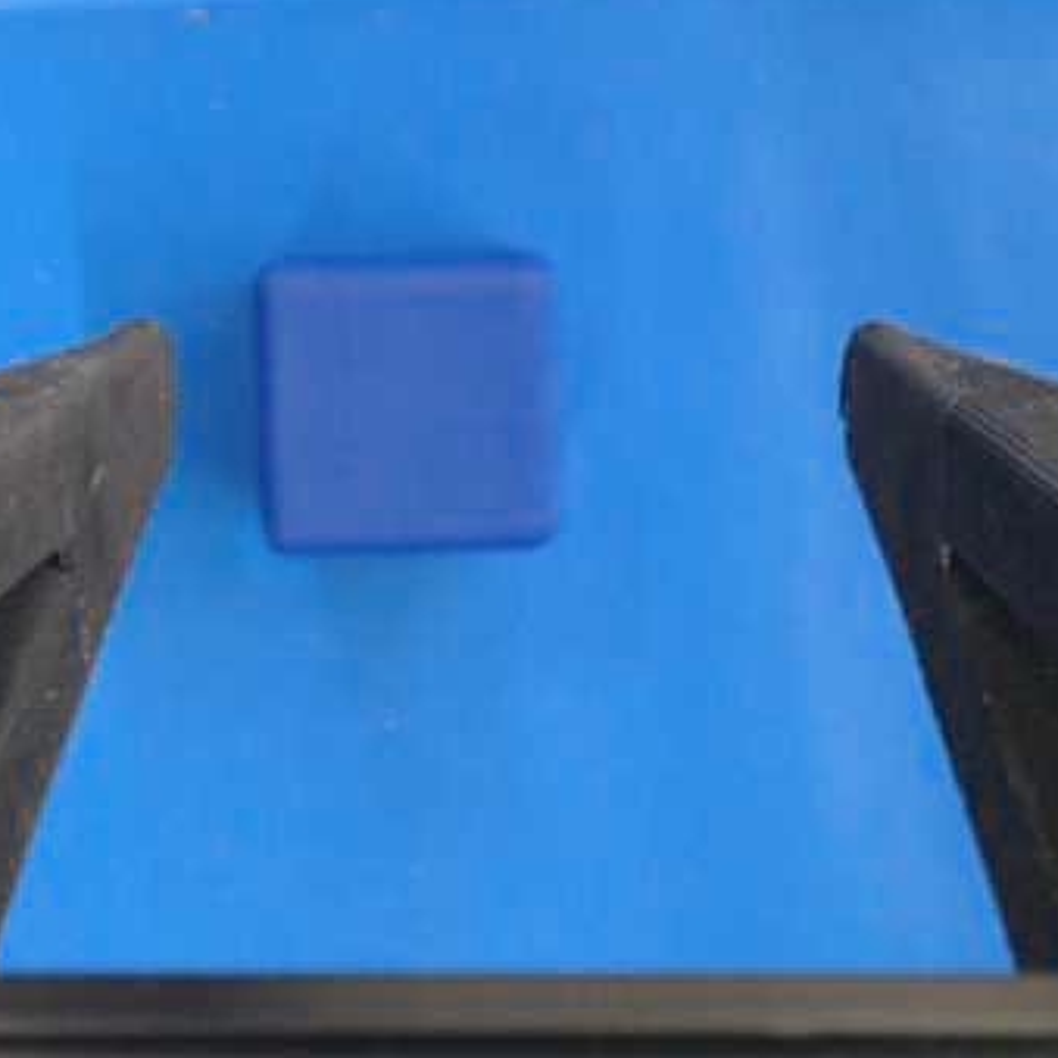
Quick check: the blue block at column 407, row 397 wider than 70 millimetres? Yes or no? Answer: no
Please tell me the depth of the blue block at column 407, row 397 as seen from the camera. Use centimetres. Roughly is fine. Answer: 27 centimetres
